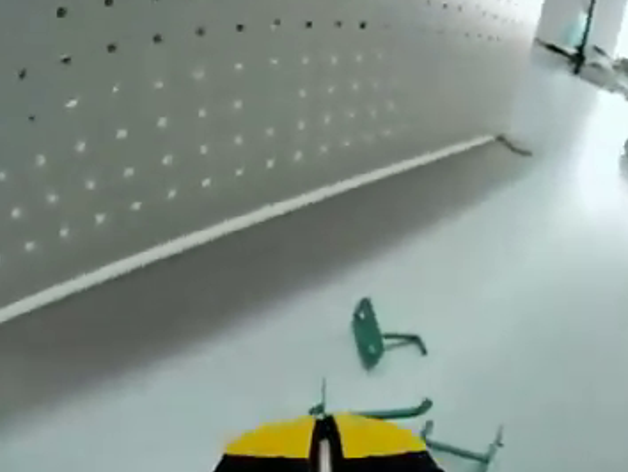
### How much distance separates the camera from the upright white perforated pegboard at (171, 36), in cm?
17.8 cm.

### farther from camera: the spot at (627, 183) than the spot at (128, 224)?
Yes.

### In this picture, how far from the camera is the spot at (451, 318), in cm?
24.1 cm.

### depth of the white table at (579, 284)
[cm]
27.4 cm.

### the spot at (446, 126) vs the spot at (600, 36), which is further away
The spot at (600, 36).

